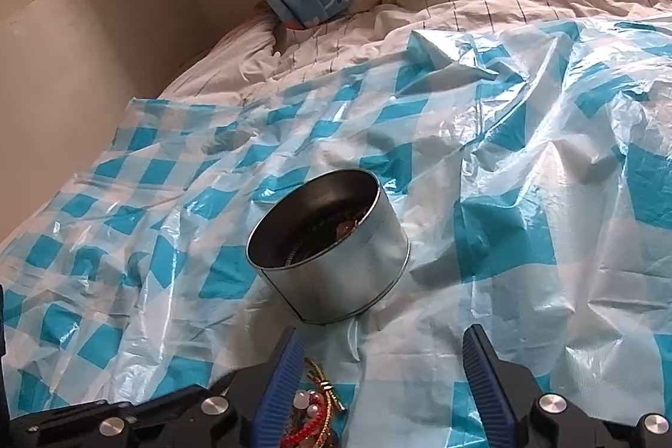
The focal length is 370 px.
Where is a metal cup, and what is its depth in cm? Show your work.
Pixel: (360, 256)
Edge pixels: (277, 291), (389, 202)
Size in the image = √((389 − 277)² + (291 − 202)²) = 143 px
Physical size ≈ 8.6 cm
Distance from the camera = focal length × physical size ÷ size in the image = 370 × 8.6 ÷ 143 = 22.3 cm
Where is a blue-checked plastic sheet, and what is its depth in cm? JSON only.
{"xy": [637, 199], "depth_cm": 15.1}
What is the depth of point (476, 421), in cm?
14.7
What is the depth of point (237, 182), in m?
0.434
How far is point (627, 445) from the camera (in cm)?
6.3
